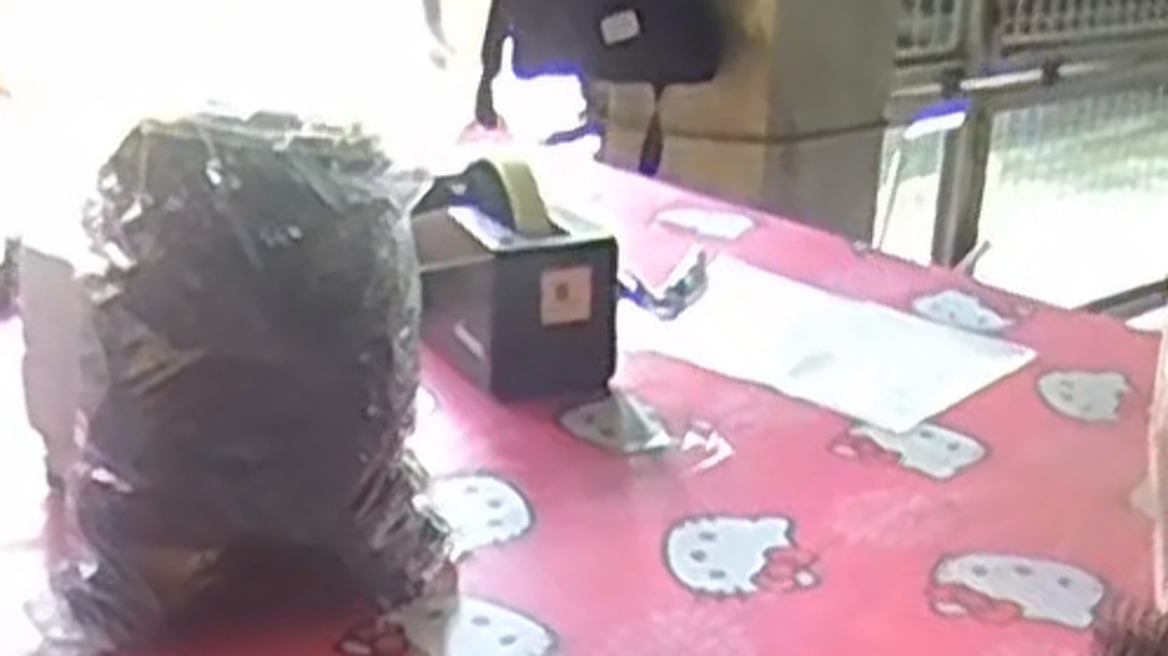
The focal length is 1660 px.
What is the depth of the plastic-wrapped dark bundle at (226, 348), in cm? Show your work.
Endpoints: (145, 118), (145, 635)
Physical span ~ 20.9 cm
Span in the image = 635 - 118 = 517 px
Distance from the camera = focal length * physical span / span in the image = 1660 * 20.9 / 517 = 67.1 cm
